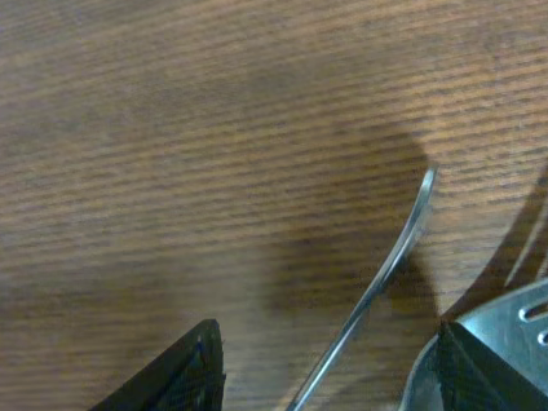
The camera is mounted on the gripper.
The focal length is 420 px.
With pixel x increasing to the right, is the fork at pixel (526,337)'s x-coordinate minus the image centre's x positive or negative?
Answer: Positive.
To carry something from the fork at pixel (526,337) over to the metal utensil at pixel (414,224), which direction in the camera image does the arm travel, left or right?
Answer: Left.
Which way, left or right, should you tell someone standing behind the camera and facing the same way to turn so the metal utensil at pixel (414,224) is straight ahead?
Answer: Right.
